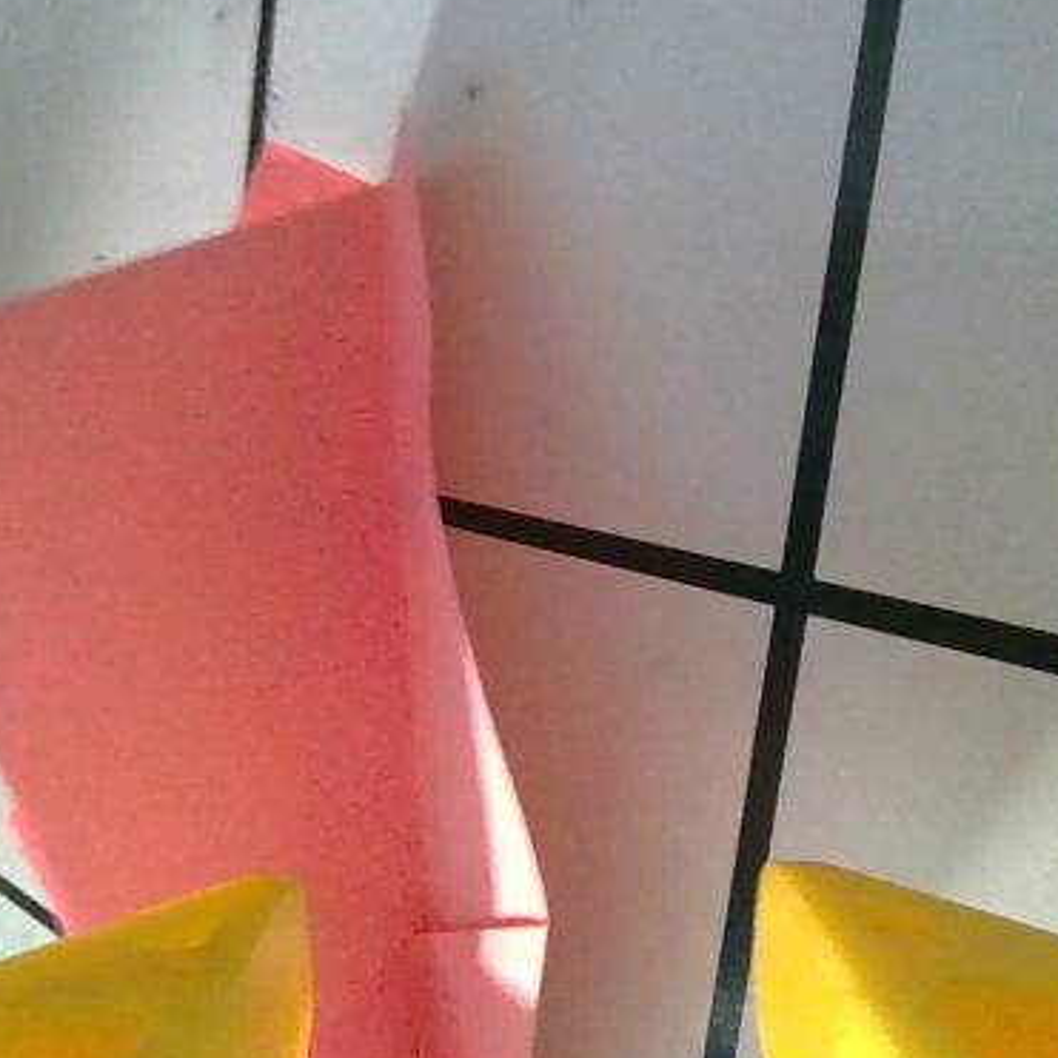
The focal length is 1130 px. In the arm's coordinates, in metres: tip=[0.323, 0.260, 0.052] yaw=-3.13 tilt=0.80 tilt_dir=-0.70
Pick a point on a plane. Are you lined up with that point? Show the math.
Plane: pixel (161, 588)
Where the gripper would land, going straight down: (771, 817)
Gap right in the picture ≈ -0.056 m
Gap up in the picture ≈ 0.028 m
Picture right, in the arm's axes = (cos(yaw), sin(yaw)) = (cos(-3.13), sin(-3.13)) = (-1.000, -0.012)
Picture up, in the arm's axes = (-sin(yaw), cos(yaw)) = (0.012, -1.000)
Move = gap right × picture right + gap up × picture up = -0.056 × (-1.000, -0.012) + 0.028 × (0.012, -1.000) = (0.056, -0.027) m
Target = tip + move = (0.323, 0.260) + (0.056, -0.027) = (0.379, 0.233) m
Distance to move = √(0.056² + (-0.027)²) = 0.062 m
Lined up (within 0.02 m)? 0.062 ≥ 0.02, so no
